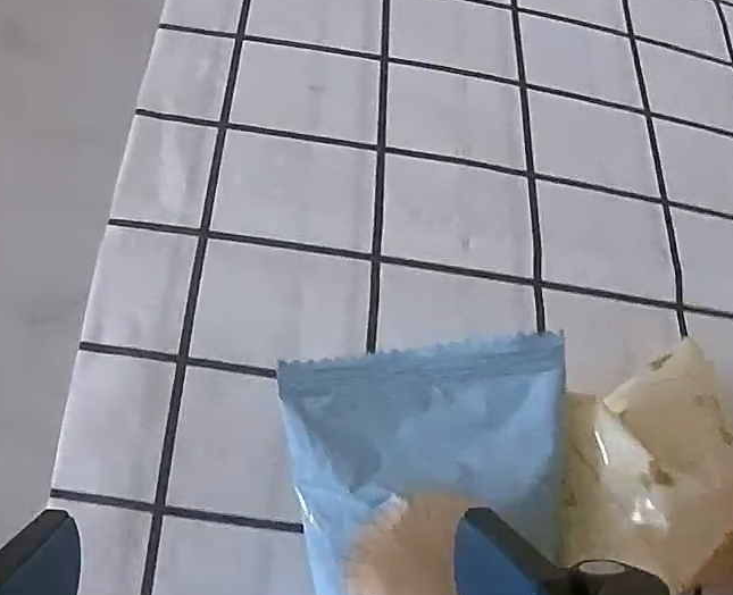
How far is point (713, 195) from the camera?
10.68 inches

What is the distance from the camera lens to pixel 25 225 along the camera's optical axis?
220 mm

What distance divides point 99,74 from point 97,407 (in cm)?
10.9

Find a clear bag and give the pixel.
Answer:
[665, 464]

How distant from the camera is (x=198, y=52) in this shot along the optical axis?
25.8 centimetres

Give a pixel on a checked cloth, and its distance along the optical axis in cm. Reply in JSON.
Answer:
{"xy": [506, 78], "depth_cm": 27.6}

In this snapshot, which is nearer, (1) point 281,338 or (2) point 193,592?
(2) point 193,592

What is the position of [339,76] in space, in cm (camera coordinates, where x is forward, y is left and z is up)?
(26.3, 0.8, 7.0)

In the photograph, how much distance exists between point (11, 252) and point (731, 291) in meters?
0.215

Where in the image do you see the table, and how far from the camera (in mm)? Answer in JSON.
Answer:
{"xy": [6, 158], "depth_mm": 229}

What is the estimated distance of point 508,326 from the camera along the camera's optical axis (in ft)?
0.762

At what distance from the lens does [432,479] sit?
170mm

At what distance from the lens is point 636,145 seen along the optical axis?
27.4 cm

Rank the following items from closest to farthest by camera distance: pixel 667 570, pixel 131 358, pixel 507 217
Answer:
pixel 667 570 < pixel 131 358 < pixel 507 217

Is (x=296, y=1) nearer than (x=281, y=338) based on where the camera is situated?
No

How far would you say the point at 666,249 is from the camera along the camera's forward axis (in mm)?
256

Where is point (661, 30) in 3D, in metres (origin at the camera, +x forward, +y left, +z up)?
(0.307, -0.117, 0.103)

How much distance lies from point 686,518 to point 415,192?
122 millimetres

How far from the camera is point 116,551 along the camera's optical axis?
18.5cm

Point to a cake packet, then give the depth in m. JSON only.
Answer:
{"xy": [421, 533], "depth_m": 0.168}

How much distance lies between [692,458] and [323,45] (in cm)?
17.1
